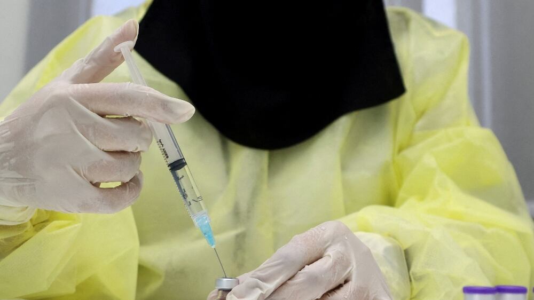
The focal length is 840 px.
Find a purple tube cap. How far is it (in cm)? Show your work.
Position in the image: (480, 290)
Edge pixels: (463, 289), (496, 290)
Apparent size = √((496 - 463)² + (290 - 289)²) = 33 px
Actual size ≈ 1.6 cm
Depth = focal length · actual size / apparent size = 840 · 1.6 / 33 = 40.7 cm
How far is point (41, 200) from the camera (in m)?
0.43
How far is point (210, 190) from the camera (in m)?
0.56
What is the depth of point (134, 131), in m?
0.41
